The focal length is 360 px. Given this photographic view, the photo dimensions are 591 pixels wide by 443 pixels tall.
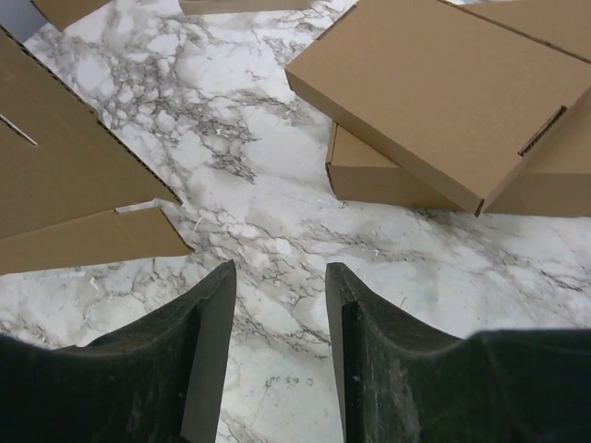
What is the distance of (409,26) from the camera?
30.4 cm

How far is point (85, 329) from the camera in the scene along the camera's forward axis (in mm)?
380

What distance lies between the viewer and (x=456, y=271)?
313 millimetres

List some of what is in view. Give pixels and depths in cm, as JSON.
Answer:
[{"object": "stacked boxes", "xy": [462, 111], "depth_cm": 26.4}]

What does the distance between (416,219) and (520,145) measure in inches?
4.50

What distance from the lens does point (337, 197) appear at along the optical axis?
1.182 ft

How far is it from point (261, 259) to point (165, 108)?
0.849 feet

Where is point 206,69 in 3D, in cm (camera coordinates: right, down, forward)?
(-12.2, -20.6, 48.4)

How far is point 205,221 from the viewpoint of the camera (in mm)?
394

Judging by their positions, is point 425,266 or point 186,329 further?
point 425,266

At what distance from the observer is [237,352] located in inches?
13.07

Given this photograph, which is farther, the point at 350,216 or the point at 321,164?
the point at 321,164

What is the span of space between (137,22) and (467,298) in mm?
606

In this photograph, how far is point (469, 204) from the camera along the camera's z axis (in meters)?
0.254

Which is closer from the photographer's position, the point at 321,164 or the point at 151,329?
the point at 151,329

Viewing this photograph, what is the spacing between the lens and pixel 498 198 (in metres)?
0.304

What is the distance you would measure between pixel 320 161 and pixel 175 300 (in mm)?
307

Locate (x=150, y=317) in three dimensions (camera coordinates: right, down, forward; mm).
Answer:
(-37, 23, 90)
